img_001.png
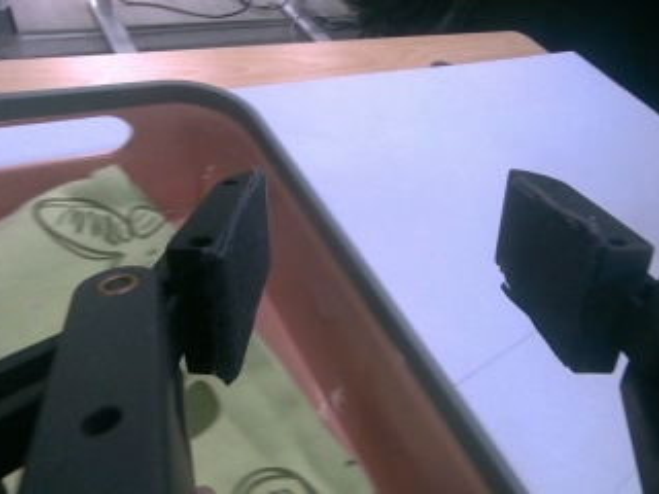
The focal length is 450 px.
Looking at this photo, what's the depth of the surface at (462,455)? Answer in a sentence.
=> It's 5.9 in away.
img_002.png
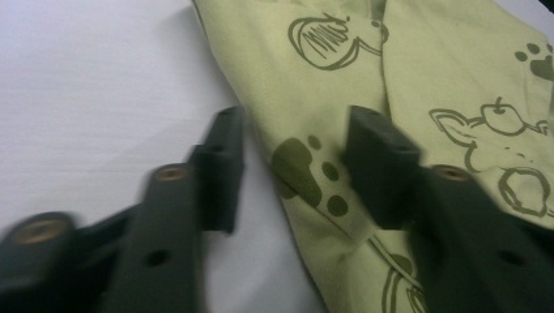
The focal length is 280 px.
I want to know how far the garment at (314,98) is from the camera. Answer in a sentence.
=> It's 4.3 in away.
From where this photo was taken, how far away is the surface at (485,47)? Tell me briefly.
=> About 6.1 in.
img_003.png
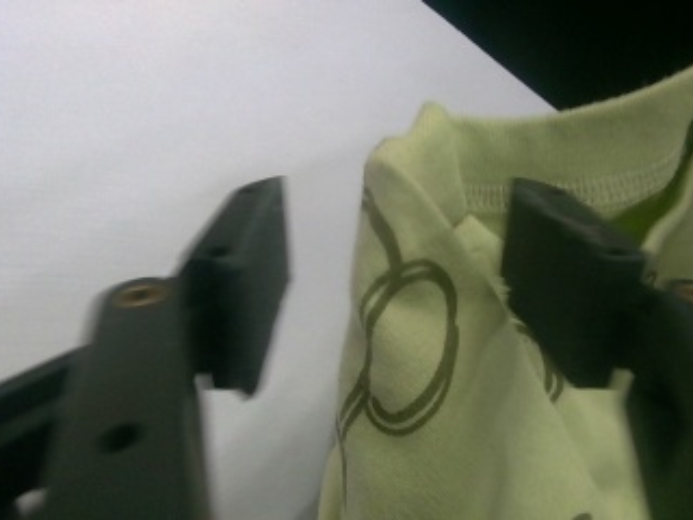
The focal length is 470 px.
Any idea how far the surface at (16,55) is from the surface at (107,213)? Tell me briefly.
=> Estimated: 4.1 in.
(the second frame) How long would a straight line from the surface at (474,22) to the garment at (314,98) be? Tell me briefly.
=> Close to 4.9 in.
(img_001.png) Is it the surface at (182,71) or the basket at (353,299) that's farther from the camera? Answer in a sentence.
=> It's the surface at (182,71).
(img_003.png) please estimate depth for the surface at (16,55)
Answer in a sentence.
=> The camera is 9.1 in from the surface at (16,55).
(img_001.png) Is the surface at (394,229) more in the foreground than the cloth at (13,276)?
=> no
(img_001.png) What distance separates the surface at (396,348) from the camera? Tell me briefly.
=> Estimated at 6.6 in.
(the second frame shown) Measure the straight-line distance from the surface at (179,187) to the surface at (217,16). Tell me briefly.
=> Looks like 2.7 in.
